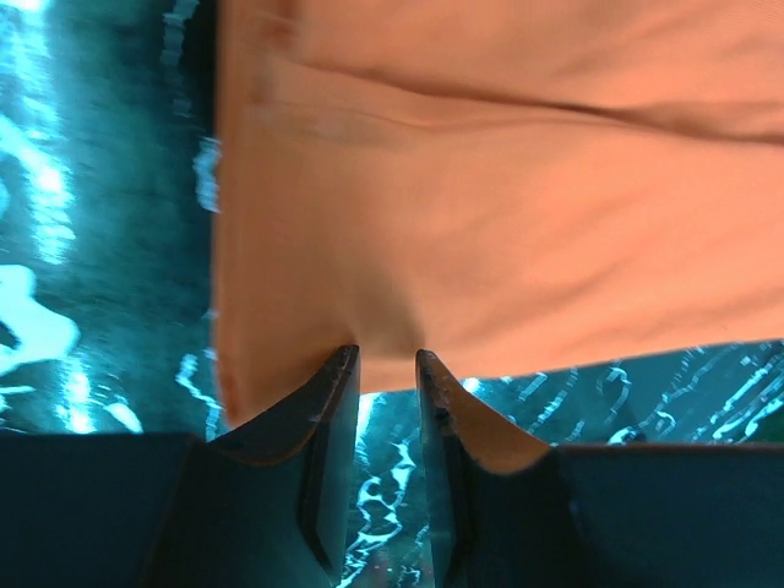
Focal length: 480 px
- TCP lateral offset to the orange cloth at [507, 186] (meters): right 0.03
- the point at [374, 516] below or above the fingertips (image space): below
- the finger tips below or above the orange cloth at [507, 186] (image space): below
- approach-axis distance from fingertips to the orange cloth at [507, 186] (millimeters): 32
